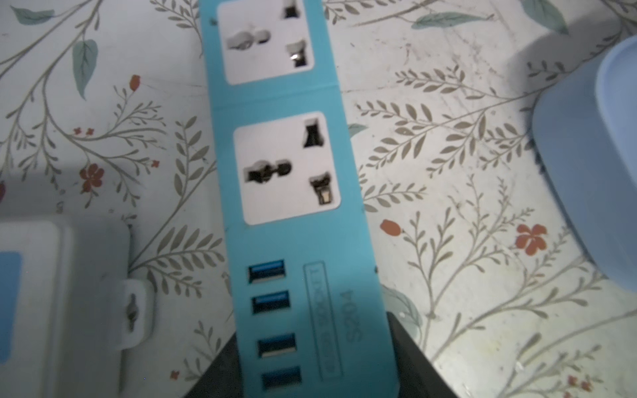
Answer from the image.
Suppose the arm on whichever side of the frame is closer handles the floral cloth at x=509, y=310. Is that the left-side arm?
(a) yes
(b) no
b

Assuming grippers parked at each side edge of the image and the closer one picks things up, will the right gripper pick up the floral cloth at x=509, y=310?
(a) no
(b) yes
b

